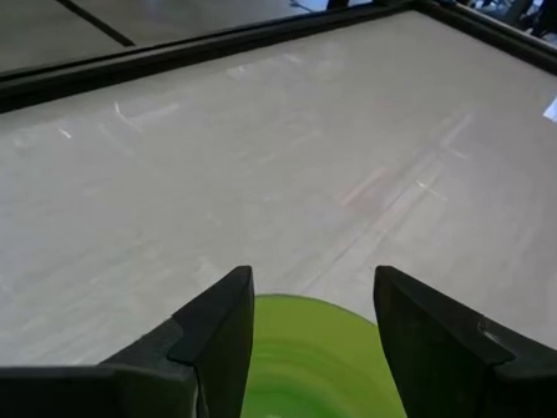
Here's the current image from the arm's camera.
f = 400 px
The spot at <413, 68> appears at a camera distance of 22 inches.
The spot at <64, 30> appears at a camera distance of 65 inches.
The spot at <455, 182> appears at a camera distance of 14 inches.
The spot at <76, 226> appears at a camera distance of 9 inches.
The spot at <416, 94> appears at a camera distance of 19 inches.
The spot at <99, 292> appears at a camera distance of 8 inches.
